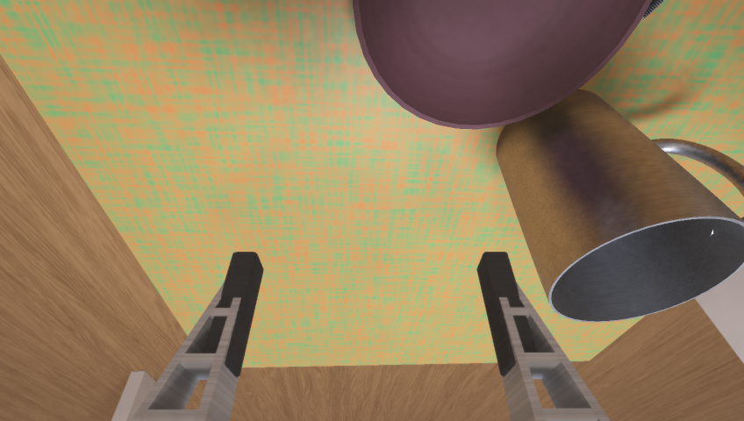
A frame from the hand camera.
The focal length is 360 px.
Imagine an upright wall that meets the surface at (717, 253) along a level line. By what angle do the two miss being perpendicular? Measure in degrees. 88°
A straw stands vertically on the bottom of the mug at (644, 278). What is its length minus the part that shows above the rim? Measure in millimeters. 118 millimetres
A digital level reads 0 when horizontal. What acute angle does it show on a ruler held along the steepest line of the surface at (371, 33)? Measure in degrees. 58°
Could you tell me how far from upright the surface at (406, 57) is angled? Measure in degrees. 51°
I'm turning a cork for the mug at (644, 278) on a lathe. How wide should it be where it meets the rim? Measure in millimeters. 90 millimetres
